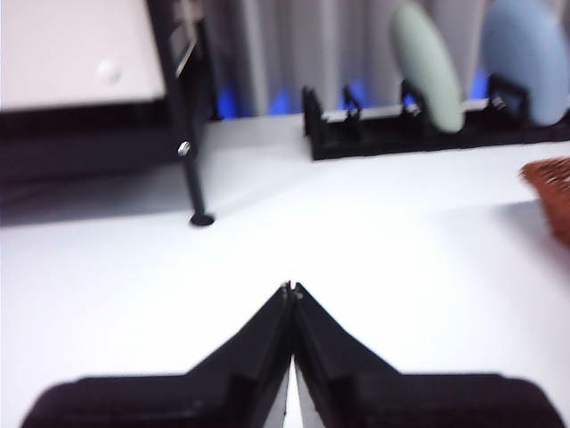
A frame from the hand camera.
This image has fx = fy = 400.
the basket at column 552, row 191 range from camera: 35.0 centimeters.
how much farther point column 498, row 111 is than point column 447, row 251: 27.3 centimeters.
point column 98, row 55 depth: 34.8 centimeters.
distant one of point column 433, row 219, point column 331, row 331: Point column 433, row 219.
depth of point column 383, row 189: 50.2 centimeters.
point column 116, row 22 depth from viewpoint: 33.5 centimeters.
point column 433, row 219 / the basket at column 552, row 191 distance: 11.6 centimeters.
